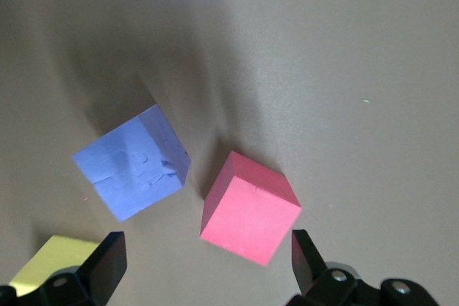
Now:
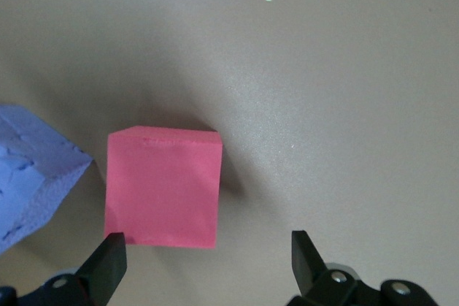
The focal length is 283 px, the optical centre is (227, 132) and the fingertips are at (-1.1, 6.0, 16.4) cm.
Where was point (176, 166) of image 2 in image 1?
[266, 210]
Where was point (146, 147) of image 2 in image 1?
[253, 192]
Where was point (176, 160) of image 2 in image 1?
[268, 207]
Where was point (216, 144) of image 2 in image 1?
[298, 206]
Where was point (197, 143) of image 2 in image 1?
[286, 201]
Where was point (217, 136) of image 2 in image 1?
[296, 197]
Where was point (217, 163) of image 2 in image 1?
[292, 219]
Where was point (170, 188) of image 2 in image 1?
[256, 222]
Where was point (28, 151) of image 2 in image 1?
[171, 159]
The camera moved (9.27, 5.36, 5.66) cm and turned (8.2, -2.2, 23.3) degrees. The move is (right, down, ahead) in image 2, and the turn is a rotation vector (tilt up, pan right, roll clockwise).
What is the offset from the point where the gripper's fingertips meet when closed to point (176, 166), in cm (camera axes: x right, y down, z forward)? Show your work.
Match in image 1: (266, 210)
Lens distortion: small
Without the rotation = (266, 210) rotated by (-8.2, 2.2, -23.3) degrees = (317, 230)
Shift in x = 317 - 176 = 141 px
Pixels from centre = 317 - 227 = 90 px
Depth = (focal length × move right - pixels from centre × move ahead) / shift = (283 × 9.27 - 90 × 5.66) / 141 = (2623.41 - 509.4) / 141 = 2114.01 / 141 = 15.0 cm
Right of the camera = (x - centre x) × depth / focal length = (176 - 227) × 15.0 / 283 = -2.7 cm
Down from the camera = (y - centre y) × depth / focal length = (166 - 132) × 15.0 / 283 = 1.8 cm
From the fingertips = (right, down, depth) - fingertips = (-2.7, 1.8, 15.0) - (-1.1, 6.0, 16.4) = (-1.6, -4.2, -1.4) cm
Is that point where the fingertips would close? no
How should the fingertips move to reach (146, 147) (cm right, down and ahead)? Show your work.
Match in image 1: (253, 192)
Lens distortion: small
Without the rotation = (253, 192) rotated by (-8.2, 2.2, -23.3) degrees = (296, 217)
Shift in x = 296 - 146 = 150 px
Pixels from centre = 296 - 227 = 69 px
Depth = (focal length × move right - pixels from centre × move ahead) / shift = (283 × 9.27 - 69 × 5.66) / 150 = (2623.41 - 390.54) / 150 = 2232.87 / 150 = 14.9 cm
Right of the camera = (x - centre x) × depth / focal length = (146 - 227) × 14.9 / 283 = -4.3 cm
Down from the camera = (y - centre y) × depth / focal length = (147 - 132) × 14.9 / 283 = 0.8 cm
From the fingertips = (right, down, depth) - fingertips = (-4.3, 0.8, 14.9) - (-1.1, 6.0, 16.4) = (-3.2, -5.2, -1.5) cm
Is that point where the fingertips would close? no
